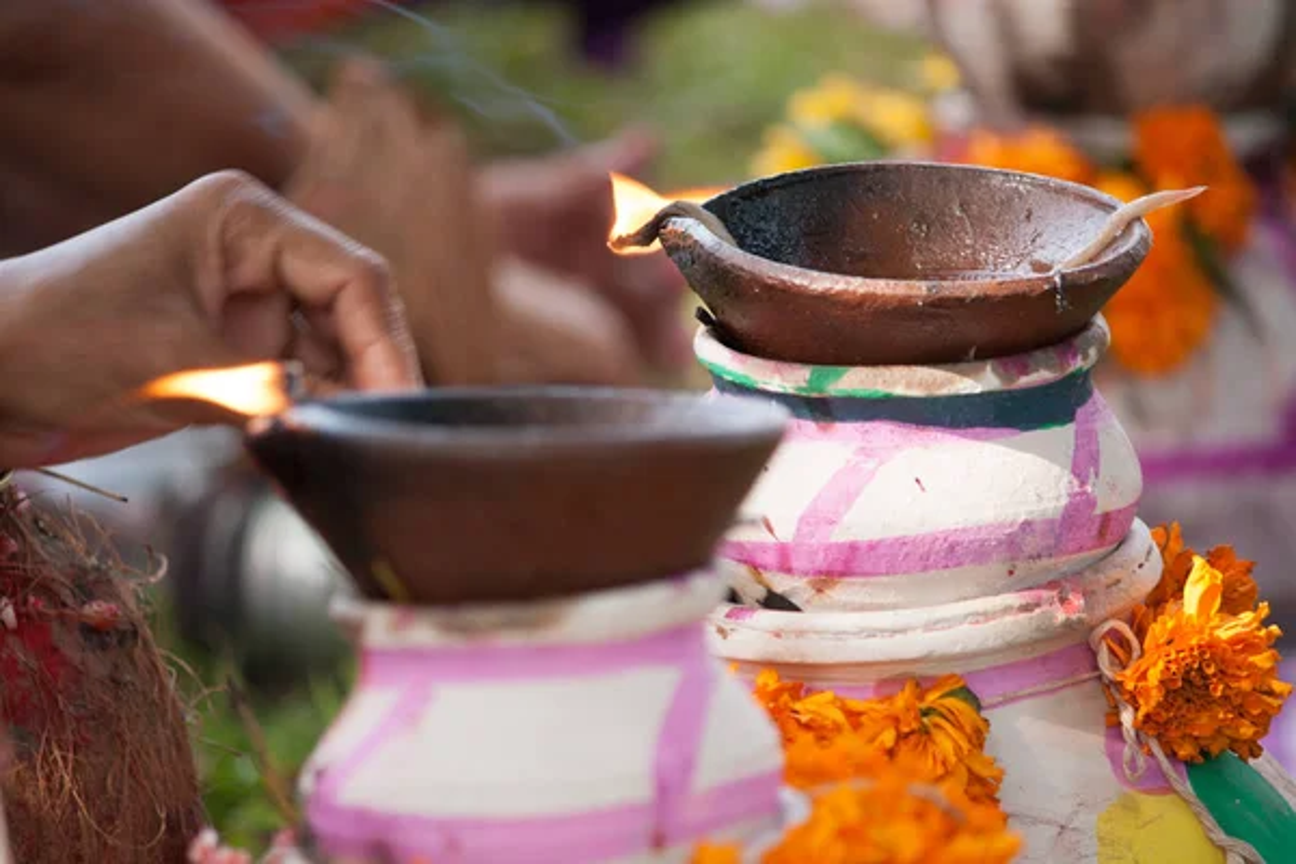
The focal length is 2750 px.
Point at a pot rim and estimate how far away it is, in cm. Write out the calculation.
Position in the image: (538, 435)
Edges: (253, 422), (785, 422)
Apparent span = 785 − 253 = 532 px
Actual span ≈ 12.5 cm
Distance from the camera = focal length × actual span / apparent span = 2750 × 12.5 / 532 = 64.6 cm
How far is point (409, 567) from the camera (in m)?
0.649
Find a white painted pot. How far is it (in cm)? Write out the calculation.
Position in the image: (929, 480)
Edges: (744, 506), (1132, 454)
Apparent span = √((1132 − 744)² + (506 − 454)²) = 391 px
Actual span ≈ 11.4 cm
Distance from the camera = focal length × actual span / apparent span = 2750 × 11.4 / 391 = 80.2 cm
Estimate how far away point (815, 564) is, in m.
0.796
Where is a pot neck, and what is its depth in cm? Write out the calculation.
Position in the image: (901, 376)
Edges: (711, 376), (1091, 368)
Apparent span = √((1091 − 711)² + (376 − 368)²) = 380 px
Actual span ≈ 11.1 cm
Distance from the camera = focal length × actual span / apparent span = 2750 × 11.1 / 380 = 80.3 cm
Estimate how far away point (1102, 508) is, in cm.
80.4
